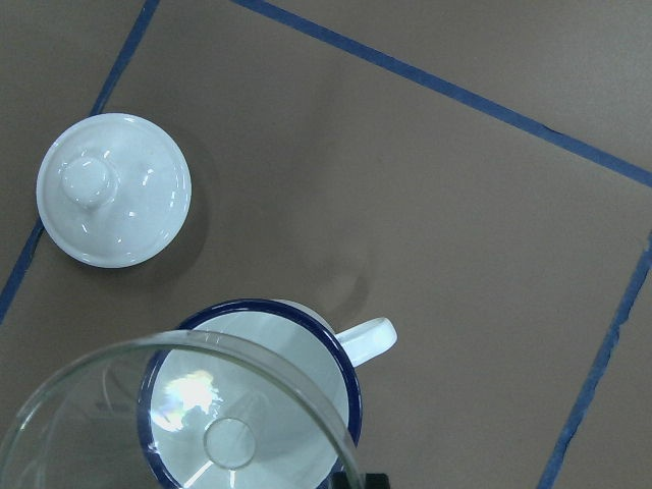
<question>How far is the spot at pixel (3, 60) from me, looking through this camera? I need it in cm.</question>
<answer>The spot at pixel (3, 60) sits about 35.2 centimetres away.</answer>
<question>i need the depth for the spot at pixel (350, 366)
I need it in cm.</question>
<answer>It's 23.0 centimetres away.</answer>
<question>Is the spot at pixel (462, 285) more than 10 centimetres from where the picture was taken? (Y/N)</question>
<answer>Y.</answer>
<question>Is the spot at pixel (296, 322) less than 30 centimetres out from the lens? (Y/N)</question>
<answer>Y.</answer>
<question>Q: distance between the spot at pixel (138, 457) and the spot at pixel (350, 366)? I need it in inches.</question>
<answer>Approximately 4.2 inches.</answer>
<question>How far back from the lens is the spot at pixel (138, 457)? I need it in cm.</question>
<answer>It's roughly 21.8 centimetres from the lens.</answer>
